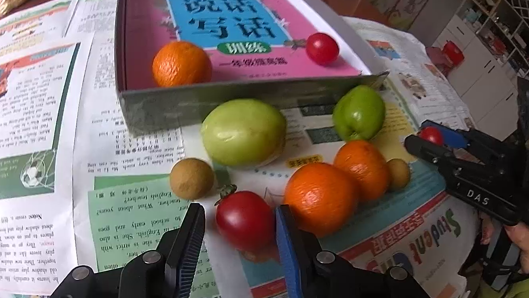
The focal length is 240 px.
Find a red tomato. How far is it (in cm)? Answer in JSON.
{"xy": [246, 220], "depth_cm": 11.2}
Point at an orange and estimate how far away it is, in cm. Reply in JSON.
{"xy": [181, 63], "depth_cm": 13.6}
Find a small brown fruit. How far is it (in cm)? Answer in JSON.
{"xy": [399, 172], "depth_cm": 15.8}
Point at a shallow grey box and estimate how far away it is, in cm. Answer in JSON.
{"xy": [247, 90], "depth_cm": 14.7}
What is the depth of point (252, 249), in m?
0.116
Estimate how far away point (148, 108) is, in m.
0.132
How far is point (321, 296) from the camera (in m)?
0.065
